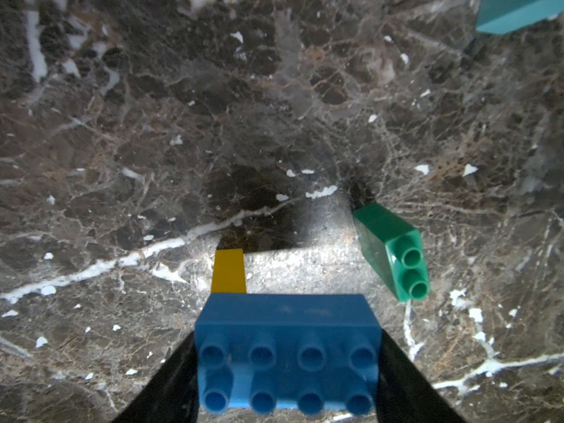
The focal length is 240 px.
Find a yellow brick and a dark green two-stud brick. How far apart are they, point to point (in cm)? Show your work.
Yellow brick: at (230, 270), depth ≈ 11.9 cm
Dark green two-stud brick: at (388, 249), depth ≈ 10.2 cm
Gap in the image plane ≈ 7.3 cm
Depth gap = 11.9 - 10.2 = 1.7 cm
Distance = √(gap in the image plane² + depth gap²) = √(7.3² + 1.7²) = 7.5 cm
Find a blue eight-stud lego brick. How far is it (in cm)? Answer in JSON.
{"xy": [286, 326], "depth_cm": 7.8}
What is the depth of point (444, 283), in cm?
15.7
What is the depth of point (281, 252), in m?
0.14
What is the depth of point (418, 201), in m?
0.14
